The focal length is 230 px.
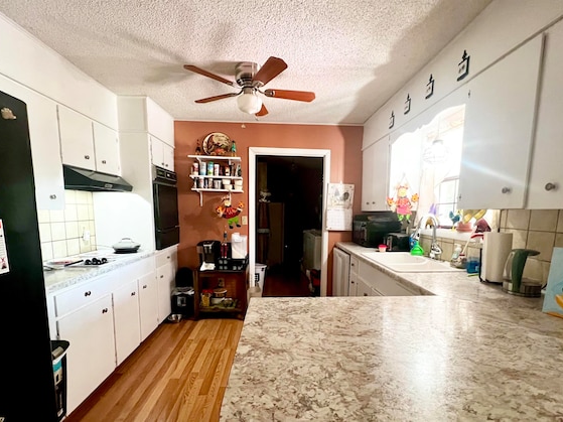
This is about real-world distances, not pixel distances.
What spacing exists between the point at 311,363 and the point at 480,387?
0.38 meters

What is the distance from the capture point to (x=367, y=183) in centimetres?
292

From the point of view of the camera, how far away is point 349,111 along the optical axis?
2.63 m

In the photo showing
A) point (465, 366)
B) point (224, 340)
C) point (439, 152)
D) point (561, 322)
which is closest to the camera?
point (465, 366)

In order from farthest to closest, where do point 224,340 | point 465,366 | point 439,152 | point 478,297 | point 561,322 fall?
point 224,340
point 439,152
point 478,297
point 561,322
point 465,366

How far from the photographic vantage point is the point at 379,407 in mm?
457

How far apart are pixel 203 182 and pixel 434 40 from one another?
2488 mm

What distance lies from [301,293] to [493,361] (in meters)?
3.16

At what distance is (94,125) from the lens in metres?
2.01

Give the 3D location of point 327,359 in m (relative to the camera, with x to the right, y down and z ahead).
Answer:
(0.12, 0.39, 0.61)

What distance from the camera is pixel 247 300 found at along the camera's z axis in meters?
2.79

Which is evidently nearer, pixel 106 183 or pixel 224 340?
pixel 106 183

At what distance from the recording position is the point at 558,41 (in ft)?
2.87

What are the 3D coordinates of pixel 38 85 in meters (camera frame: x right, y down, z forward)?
(-1.58, -0.82, 1.53)

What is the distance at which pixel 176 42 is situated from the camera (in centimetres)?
152

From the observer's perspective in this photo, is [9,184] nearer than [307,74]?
Yes

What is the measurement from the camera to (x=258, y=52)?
162 centimetres

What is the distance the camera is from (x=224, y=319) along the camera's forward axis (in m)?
2.75

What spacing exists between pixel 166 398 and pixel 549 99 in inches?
104

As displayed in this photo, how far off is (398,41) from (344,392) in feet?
6.07

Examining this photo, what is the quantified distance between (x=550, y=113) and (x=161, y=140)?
2.95 m

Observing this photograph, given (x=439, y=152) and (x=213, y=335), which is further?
(x=213, y=335)

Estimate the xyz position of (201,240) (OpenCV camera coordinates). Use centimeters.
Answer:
(-102, 38, 301)
